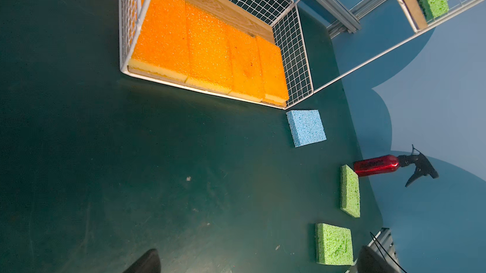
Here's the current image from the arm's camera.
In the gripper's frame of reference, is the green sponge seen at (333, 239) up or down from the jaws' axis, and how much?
26.3 cm down

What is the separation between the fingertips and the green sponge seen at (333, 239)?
38.1 cm

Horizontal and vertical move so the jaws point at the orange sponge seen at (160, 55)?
11.5 cm to the left; 7.2 cm up

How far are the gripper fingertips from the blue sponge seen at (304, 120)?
39.1 cm

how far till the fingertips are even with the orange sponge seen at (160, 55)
19.8 cm

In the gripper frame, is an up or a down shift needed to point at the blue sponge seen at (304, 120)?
down

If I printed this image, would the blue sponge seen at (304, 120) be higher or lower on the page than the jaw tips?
higher

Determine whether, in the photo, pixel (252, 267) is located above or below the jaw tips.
below

